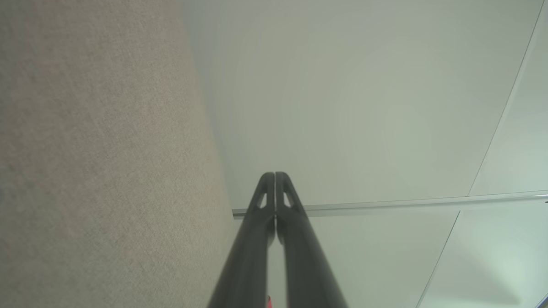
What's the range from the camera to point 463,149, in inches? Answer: 31
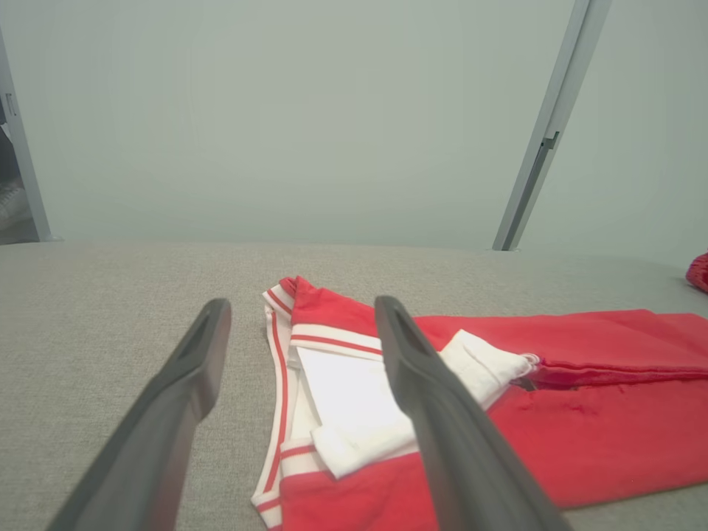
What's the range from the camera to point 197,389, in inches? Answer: 3
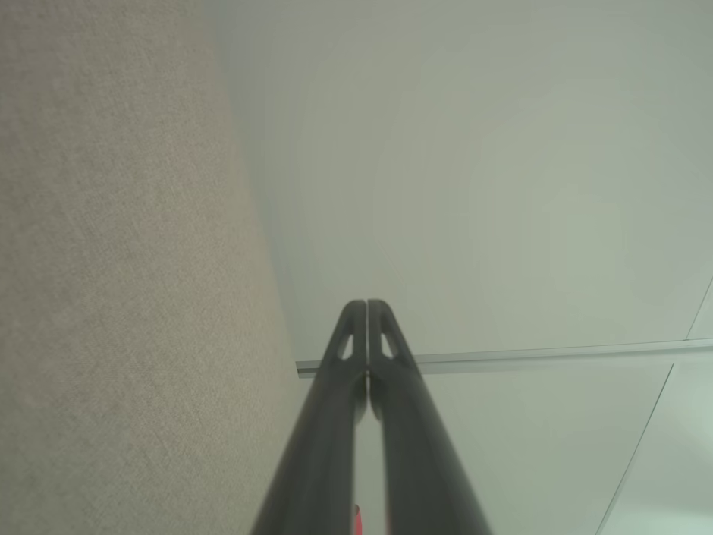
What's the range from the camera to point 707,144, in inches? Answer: 26
